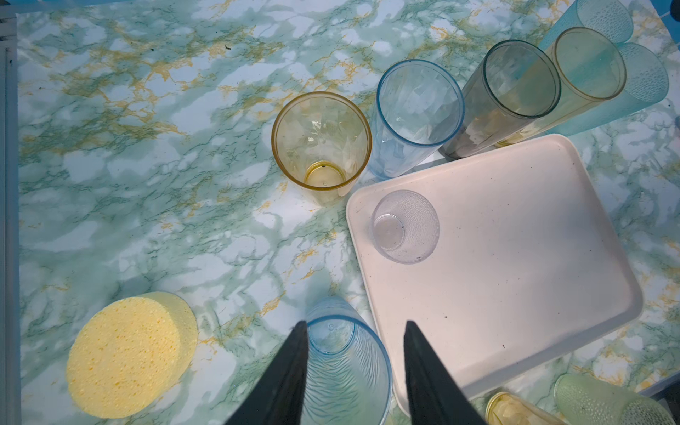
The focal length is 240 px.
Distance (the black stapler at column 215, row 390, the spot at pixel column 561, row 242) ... can't see any black stapler
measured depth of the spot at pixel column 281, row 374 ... 0.064 metres
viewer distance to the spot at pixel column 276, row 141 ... 0.198 metres
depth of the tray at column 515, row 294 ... 0.329 metres
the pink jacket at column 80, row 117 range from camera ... pink jacket not visible
